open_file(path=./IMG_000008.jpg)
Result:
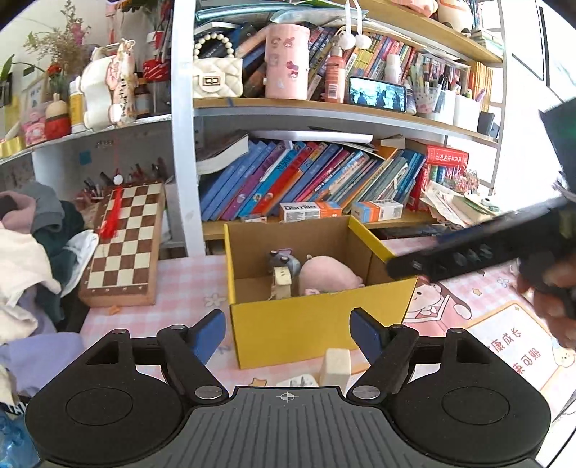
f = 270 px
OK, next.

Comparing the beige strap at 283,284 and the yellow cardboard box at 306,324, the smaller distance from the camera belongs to the yellow cardboard box.
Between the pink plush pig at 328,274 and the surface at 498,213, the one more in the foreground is the pink plush pig at 328,274.
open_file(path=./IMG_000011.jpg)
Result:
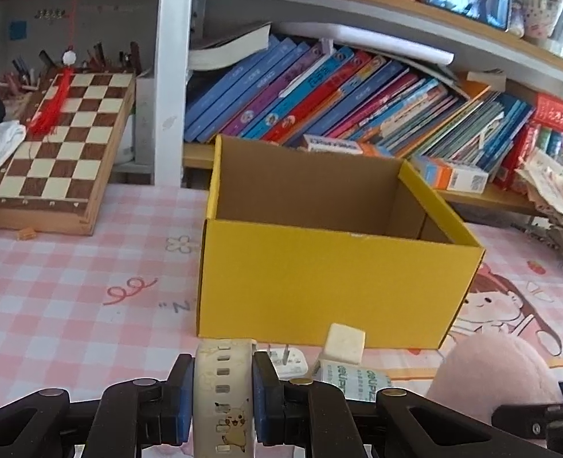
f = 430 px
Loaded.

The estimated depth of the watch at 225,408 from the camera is 11.3 cm.
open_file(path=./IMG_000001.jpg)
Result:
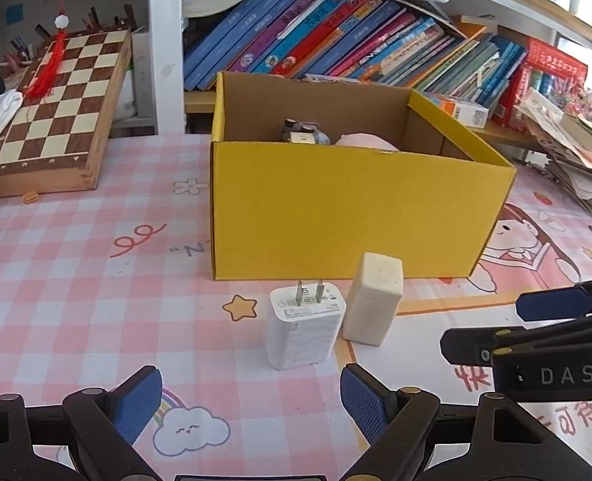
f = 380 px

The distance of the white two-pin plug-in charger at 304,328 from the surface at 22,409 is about 16.8 cm.
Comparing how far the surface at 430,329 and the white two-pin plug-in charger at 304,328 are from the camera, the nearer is the white two-pin plug-in charger at 304,328.
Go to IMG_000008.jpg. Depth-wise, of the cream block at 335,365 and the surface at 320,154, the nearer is the cream block at 335,365.
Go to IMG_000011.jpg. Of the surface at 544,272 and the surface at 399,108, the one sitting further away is the surface at 399,108.
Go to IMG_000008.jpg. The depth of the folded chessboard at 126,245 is 43.7 cm.
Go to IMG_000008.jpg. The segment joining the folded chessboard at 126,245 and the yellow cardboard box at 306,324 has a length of 36.1 cm.
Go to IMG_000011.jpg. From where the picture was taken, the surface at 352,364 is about 29.8 cm away.
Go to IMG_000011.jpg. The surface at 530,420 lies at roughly 16.7 cm from the camera.
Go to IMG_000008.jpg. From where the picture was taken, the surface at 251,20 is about 40.3 cm away.
